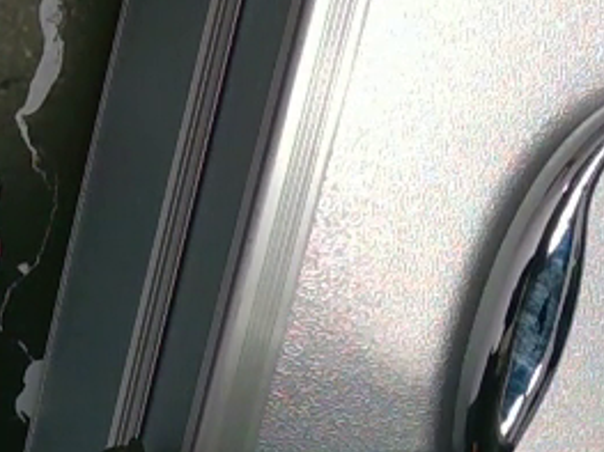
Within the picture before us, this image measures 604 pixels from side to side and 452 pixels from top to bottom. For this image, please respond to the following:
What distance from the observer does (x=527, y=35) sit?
13.6 cm

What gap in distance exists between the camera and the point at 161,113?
0.516 ft

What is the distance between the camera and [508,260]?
13.7 cm

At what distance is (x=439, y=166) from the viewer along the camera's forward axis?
133 mm

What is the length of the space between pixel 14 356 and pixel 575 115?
0.624 feet

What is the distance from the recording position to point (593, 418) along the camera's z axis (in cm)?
15.1

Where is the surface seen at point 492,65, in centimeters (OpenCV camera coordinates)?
(2.8, -2.3, 13.4)

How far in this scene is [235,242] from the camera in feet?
0.408

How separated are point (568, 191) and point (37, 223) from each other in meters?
0.177

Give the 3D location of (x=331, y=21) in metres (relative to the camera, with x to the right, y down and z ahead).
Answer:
(0.004, -0.027, 0.124)

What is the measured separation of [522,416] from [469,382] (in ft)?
0.034

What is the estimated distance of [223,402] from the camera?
0.125m

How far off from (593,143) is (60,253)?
17.9 centimetres

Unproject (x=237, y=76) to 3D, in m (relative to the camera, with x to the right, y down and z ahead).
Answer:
(-0.009, -0.021, 0.133)

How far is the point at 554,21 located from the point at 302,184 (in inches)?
1.84

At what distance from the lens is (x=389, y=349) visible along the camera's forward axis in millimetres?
134

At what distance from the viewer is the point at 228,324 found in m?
0.124

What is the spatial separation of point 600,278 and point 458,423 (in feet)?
0.114
